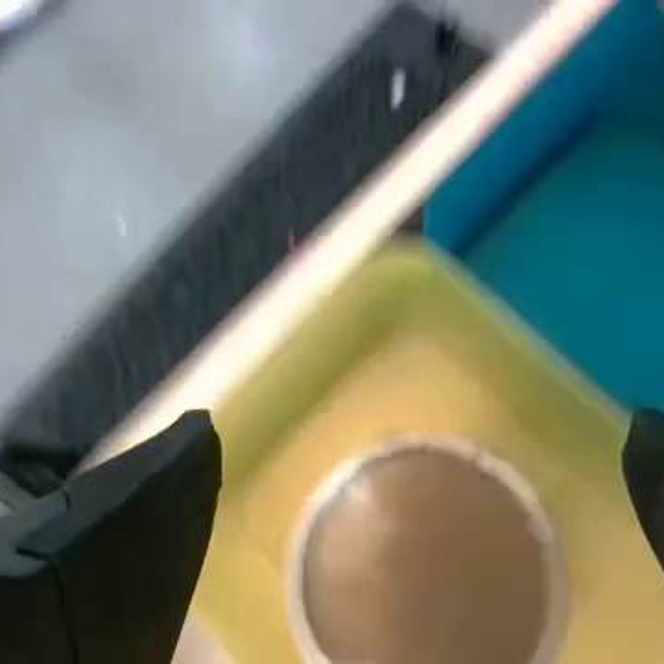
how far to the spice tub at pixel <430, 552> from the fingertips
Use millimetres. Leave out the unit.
29
